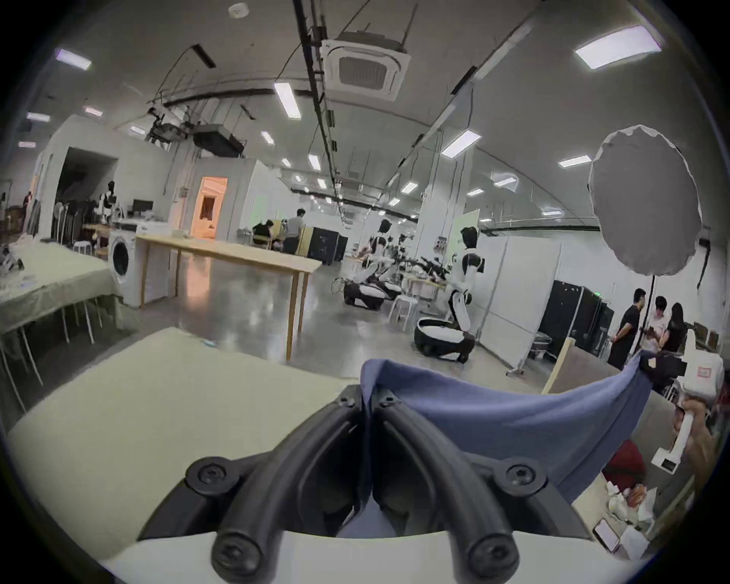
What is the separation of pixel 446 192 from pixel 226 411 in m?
6.279

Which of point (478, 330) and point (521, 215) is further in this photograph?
point (521, 215)

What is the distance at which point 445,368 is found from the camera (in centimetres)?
209.1

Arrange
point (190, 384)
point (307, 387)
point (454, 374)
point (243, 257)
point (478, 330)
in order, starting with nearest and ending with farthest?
point (190, 384) → point (307, 387) → point (243, 257) → point (454, 374) → point (478, 330)

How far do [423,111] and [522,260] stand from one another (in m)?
4.700

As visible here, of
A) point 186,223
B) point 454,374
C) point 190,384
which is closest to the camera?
point 190,384

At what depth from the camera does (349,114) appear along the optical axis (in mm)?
5194

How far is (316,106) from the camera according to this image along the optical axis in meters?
3.116

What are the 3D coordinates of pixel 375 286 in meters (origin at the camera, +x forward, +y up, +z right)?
(3.845, 0.117, 0.181)

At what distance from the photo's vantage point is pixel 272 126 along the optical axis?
5907mm

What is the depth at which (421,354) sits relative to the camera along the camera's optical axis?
7.618ft

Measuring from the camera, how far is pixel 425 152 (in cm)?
584.3

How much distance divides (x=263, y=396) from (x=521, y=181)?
29.246 feet

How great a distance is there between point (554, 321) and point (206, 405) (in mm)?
4838

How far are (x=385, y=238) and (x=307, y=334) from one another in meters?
2.093

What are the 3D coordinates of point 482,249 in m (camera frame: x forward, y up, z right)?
(3.435, 0.772, 2.085)

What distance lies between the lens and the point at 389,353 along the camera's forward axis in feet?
7.186

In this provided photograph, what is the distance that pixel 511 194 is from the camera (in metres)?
6.698

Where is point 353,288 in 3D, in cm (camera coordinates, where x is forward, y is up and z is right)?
(354.3, 7.6, -18.9)

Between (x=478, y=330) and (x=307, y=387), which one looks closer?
(x=307, y=387)

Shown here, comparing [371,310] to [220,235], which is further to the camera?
[220,235]

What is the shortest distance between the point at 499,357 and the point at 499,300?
83.5 cm

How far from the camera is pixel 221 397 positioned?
0.502 metres
